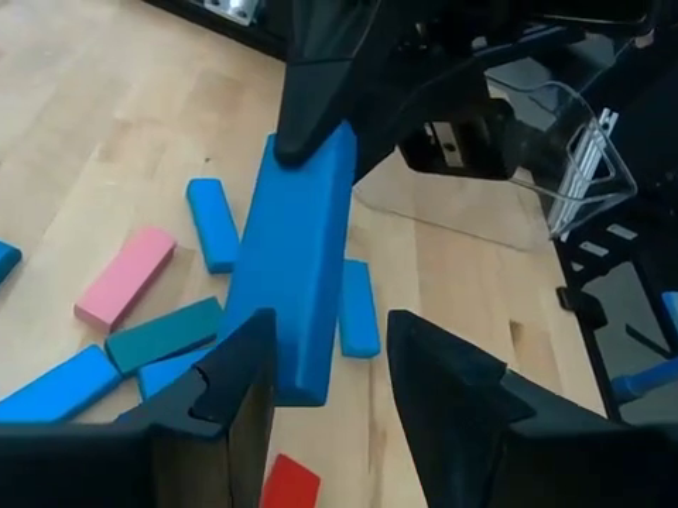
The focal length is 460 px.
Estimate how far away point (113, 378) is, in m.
0.245
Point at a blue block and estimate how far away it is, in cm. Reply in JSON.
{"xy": [213, 219], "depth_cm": 32.9}
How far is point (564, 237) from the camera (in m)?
0.527
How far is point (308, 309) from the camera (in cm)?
10.8
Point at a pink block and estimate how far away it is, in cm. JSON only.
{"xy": [137, 263], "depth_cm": 28.8}
